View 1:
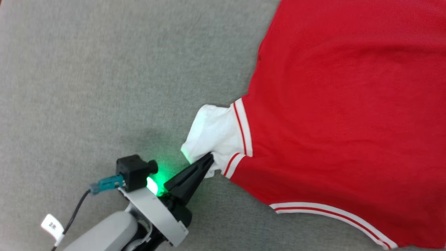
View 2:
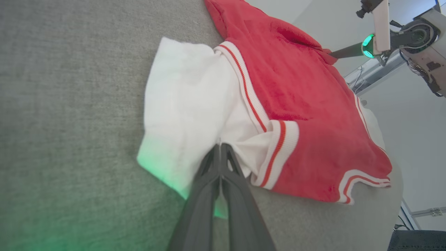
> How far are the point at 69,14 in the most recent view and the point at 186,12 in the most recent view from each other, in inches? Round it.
4 inches.
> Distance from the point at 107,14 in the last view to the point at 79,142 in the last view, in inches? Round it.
3 inches.
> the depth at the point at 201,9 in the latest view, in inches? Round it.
7 inches.
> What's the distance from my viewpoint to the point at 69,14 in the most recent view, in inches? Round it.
4 inches.
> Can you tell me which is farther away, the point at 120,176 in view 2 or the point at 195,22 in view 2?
The point at 195,22 in view 2.
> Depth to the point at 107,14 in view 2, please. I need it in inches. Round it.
4 inches.
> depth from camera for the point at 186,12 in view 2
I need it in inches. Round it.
6 inches.
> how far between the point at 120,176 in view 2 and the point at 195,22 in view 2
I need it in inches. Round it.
5 inches.
